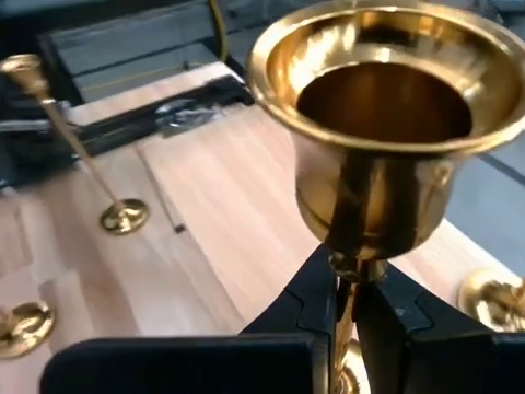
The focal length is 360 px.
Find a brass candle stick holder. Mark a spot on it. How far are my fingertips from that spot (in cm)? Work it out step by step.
Where the fingertips would meet: pixel (349, 258), depth ≈ 10.9 cm
Brass candle stick holder: pixel (126, 215), depth ≈ 51.8 cm
Forward = object depth - fingertip depth = 51.8 - 10.9 = 40.9 cm
Right of the fingertips ≈ -28.7 cm
Down from the fingertips ≈ 0.6 cm
Total distance = √(forward² + right² + down²) = √(40.9² + (-28.7)² + 0.6²) = 50.0 cm
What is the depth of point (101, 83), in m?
2.487
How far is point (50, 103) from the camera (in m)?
0.371
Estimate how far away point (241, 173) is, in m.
0.370
